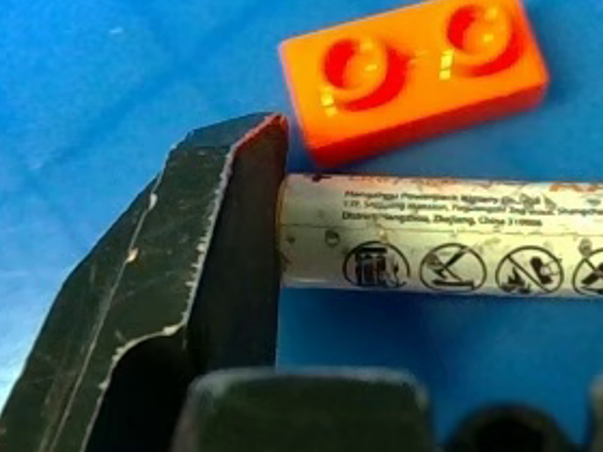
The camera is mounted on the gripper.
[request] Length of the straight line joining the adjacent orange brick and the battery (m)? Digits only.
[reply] 0.022
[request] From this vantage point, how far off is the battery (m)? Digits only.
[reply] 0.104
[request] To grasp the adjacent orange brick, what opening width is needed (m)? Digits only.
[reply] 0.017
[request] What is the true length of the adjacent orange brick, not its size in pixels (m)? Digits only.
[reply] 0.032
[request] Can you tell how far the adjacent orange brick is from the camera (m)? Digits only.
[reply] 0.106
